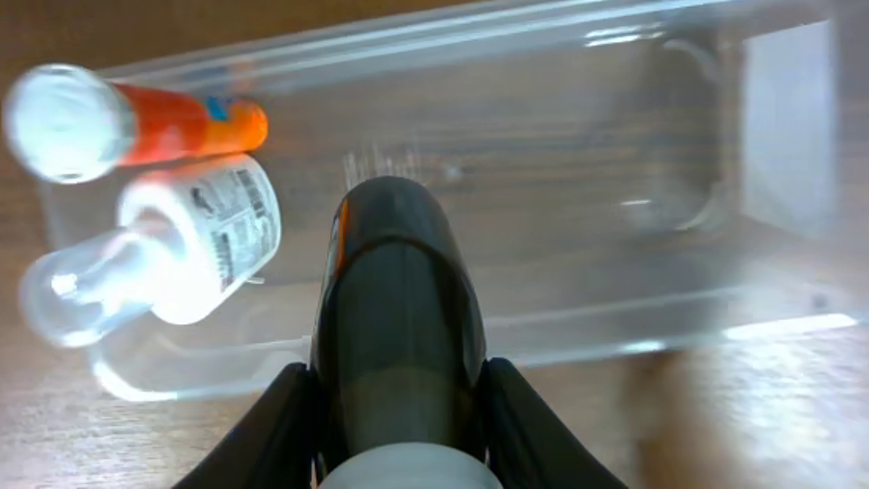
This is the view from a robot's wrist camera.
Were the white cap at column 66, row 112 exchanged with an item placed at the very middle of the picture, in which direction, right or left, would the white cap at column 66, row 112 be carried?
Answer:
right
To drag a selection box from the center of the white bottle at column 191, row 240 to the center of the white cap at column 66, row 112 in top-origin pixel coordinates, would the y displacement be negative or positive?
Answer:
negative
